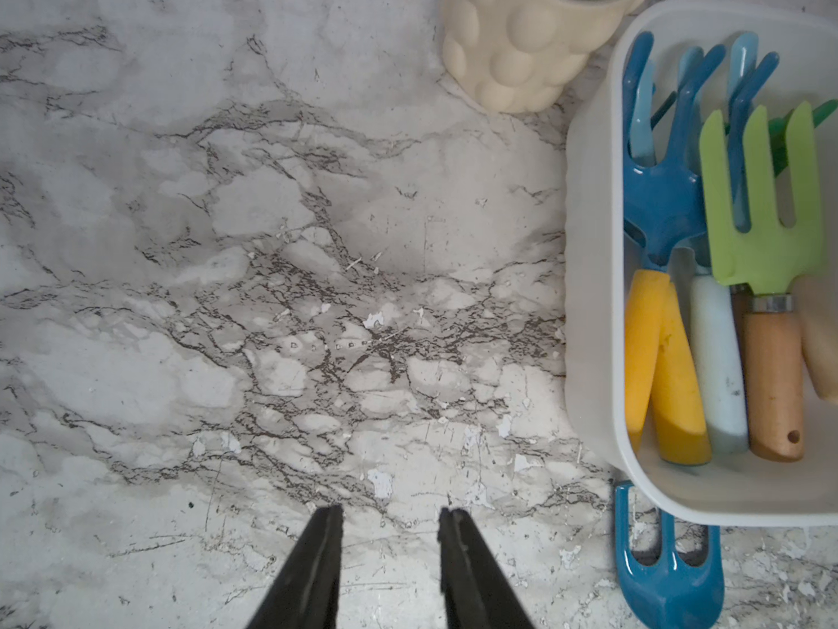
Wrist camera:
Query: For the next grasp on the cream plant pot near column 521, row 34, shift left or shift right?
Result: right
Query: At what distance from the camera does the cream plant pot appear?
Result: 18 centimetres
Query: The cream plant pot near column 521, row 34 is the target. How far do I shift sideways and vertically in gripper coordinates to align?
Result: 6 centimetres to the right, 12 centimetres up
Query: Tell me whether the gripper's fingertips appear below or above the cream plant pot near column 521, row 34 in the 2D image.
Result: below
